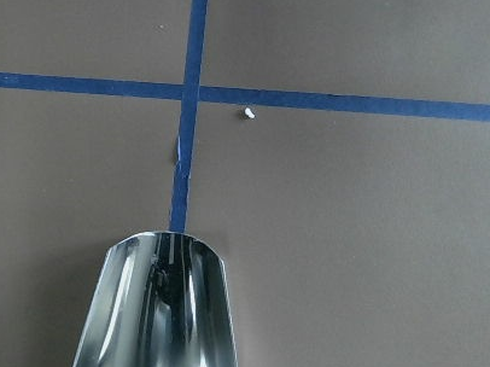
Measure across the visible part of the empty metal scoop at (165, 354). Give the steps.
Actual size ≈ 9.3 cm
Opposite edges: (76, 354), (235, 354)
Size in pixels = 235 − 76 = 159 px
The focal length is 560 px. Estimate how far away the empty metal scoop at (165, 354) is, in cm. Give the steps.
Distance = focal length × actual size / size in pixels = 560 × 9.3 / 159 = 32.8 cm
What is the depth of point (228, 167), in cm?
35.2
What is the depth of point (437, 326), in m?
0.332
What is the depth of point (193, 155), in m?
0.355
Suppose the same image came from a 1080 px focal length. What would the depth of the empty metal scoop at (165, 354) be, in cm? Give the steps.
Distance = focal length × actual size / size in pixels = 1080 × 9.3 / 159 = 63.2 cm
